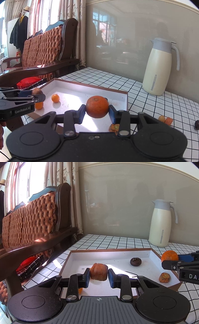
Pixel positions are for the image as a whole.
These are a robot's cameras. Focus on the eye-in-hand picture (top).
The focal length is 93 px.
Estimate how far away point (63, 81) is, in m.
0.394
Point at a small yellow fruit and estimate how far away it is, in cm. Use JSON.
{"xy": [162, 118], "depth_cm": 23.2}
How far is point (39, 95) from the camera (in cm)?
18.0
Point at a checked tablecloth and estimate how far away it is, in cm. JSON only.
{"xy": [155, 103], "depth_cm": 33.7}
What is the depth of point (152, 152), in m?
0.034
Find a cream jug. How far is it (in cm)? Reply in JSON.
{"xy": [160, 68], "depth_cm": 33.4}
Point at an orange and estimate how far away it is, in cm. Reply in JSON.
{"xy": [97, 107], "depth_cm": 12.8}
